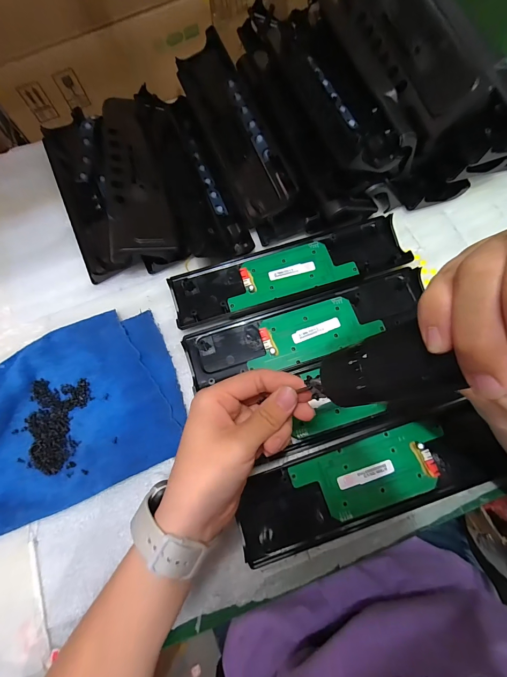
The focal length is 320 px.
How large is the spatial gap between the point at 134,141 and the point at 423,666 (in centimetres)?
54.9

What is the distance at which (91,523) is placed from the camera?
0.28m

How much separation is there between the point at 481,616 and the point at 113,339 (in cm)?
38.4

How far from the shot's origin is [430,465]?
0.27 meters

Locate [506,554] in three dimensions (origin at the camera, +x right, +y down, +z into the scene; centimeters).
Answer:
(69.0, 58.8, 87.3)

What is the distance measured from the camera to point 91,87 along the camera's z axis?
30.86 inches

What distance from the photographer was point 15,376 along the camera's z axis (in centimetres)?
31.4

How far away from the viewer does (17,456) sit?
11.79 inches

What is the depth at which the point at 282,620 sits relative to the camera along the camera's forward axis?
336mm

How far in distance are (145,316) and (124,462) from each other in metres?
0.14

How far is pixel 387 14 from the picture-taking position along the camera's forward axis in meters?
0.34

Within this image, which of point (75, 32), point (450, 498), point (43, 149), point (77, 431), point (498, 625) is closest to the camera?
point (498, 625)

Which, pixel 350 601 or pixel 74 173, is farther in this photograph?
pixel 74 173

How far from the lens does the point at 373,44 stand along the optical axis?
0.36m

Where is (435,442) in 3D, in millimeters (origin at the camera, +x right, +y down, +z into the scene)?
(159, 91, 280)

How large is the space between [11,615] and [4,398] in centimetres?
17.8

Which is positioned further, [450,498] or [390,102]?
[390,102]

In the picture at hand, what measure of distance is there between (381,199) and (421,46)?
139 mm

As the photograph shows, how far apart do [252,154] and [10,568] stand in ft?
1.53

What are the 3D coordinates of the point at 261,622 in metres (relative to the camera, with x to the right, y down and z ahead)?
(0.009, 0.316, 0.357)

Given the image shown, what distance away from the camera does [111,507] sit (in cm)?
28.5

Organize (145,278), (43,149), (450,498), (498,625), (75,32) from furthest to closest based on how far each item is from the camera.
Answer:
1. (75,32)
2. (43,149)
3. (145,278)
4. (450,498)
5. (498,625)

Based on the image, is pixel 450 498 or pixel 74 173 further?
pixel 74 173
